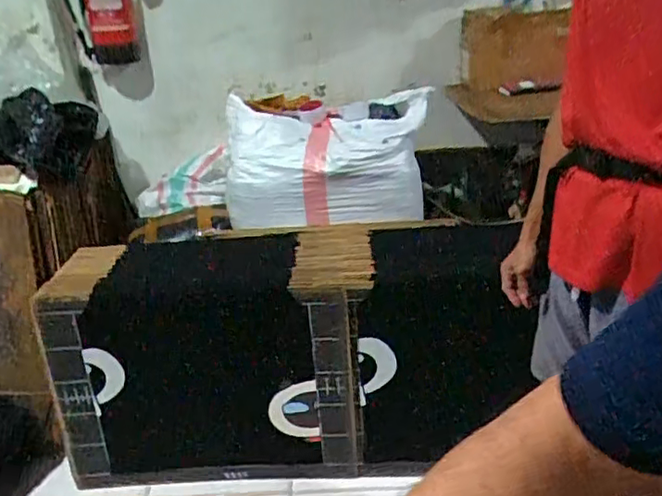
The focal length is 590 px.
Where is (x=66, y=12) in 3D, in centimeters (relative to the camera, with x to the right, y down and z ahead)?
(-87.2, -77.6, 194.6)

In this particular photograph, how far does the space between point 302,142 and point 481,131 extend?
0.91m

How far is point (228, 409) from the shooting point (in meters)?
1.57

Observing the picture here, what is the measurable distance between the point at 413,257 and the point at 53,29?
1.40 metres

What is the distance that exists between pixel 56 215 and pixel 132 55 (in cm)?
58.8

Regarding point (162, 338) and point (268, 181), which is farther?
point (268, 181)

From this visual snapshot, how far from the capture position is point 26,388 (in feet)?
5.28

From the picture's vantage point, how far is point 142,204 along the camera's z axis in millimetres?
2184

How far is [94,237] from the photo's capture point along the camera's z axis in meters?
2.02

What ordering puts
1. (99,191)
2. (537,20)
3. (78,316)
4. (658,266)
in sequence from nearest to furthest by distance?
(658,266) < (78,316) < (537,20) < (99,191)

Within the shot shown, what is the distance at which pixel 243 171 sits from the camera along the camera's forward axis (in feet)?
5.58

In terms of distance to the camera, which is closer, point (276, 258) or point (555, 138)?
point (555, 138)

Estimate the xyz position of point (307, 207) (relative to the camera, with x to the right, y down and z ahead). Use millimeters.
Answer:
(-67, -117, 1720)

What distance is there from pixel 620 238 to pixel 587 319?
0.16 metres

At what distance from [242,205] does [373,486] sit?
2.882 ft

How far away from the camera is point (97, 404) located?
156.9cm

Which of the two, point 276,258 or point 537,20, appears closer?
point 276,258

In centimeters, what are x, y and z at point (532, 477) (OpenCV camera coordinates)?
(11.6, 13.2, 33.9)

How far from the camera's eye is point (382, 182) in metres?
1.71

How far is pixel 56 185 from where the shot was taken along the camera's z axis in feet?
5.92

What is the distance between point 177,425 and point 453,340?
2.579 feet

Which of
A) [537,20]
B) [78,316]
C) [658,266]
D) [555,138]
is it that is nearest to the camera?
[658,266]

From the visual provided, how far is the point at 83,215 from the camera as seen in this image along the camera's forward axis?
1.97 m
